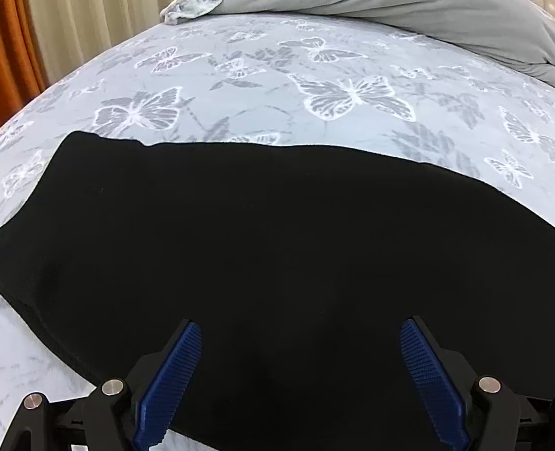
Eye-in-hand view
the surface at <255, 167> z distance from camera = 8.5 inches
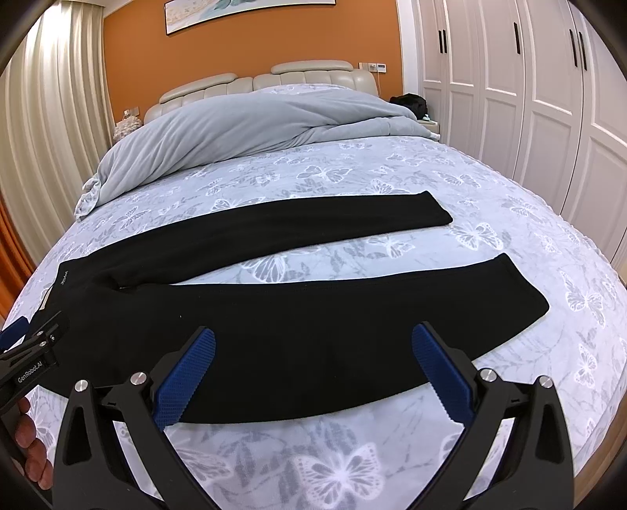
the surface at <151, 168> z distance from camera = 29.7 inches
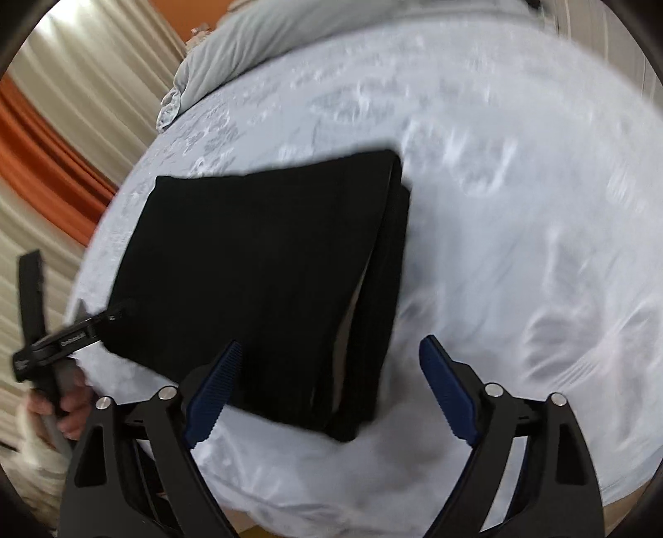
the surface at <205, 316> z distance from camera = 6.4 inches
